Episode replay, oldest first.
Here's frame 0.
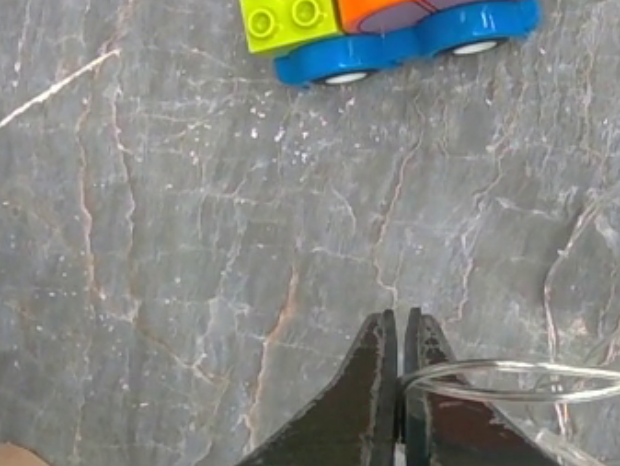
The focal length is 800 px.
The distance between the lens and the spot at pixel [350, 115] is 300 mm.
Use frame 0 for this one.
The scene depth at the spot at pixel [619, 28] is 260 mm.
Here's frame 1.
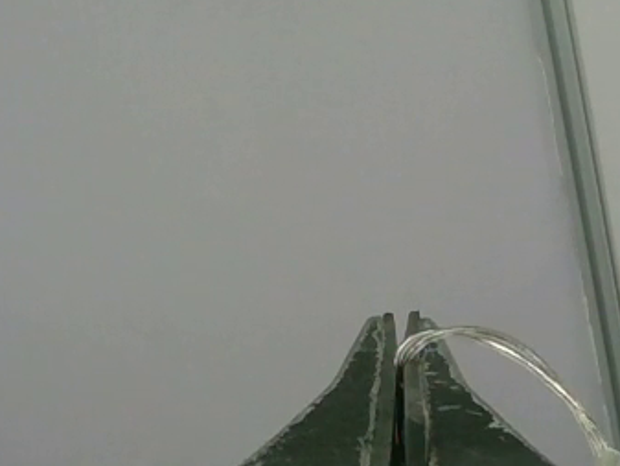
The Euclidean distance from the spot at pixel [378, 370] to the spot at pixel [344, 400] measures 12 mm.
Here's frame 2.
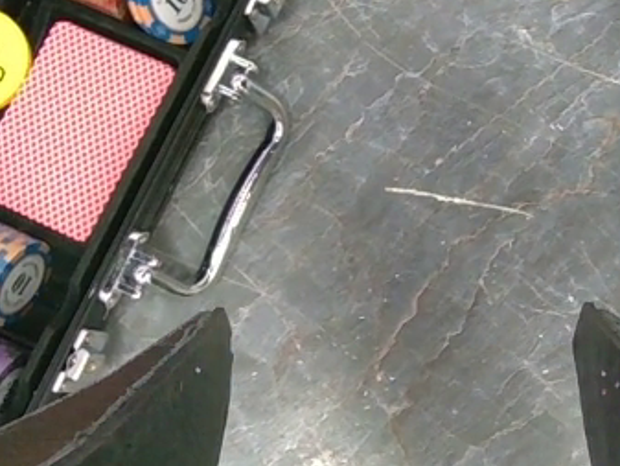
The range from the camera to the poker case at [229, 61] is 359 mm.
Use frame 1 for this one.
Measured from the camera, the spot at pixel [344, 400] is 101 mm away.
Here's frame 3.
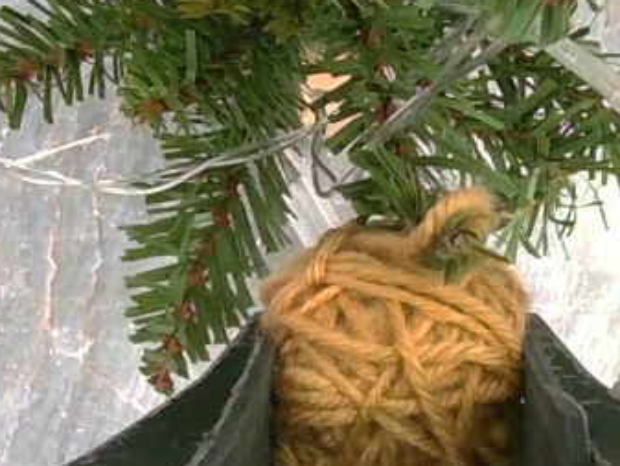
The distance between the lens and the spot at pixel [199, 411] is 99 mm.
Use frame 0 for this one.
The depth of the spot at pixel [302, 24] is 261 mm.
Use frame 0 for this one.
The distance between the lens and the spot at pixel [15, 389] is 374 mm.
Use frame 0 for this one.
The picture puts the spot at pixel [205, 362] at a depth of 335 mm.
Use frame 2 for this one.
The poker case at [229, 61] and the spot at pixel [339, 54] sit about 60 mm from each other.
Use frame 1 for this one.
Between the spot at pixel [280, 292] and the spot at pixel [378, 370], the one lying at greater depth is the spot at pixel [280, 292].
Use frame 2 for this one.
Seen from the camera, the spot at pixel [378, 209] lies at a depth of 374 mm.
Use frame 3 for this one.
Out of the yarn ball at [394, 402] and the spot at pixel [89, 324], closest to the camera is the yarn ball at [394, 402].
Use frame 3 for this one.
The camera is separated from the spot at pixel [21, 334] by 413 mm.
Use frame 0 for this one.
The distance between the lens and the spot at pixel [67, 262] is 356 mm.
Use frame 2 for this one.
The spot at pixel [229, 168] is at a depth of 386 mm.
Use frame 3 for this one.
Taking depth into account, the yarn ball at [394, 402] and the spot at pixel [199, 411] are 28 mm apart.
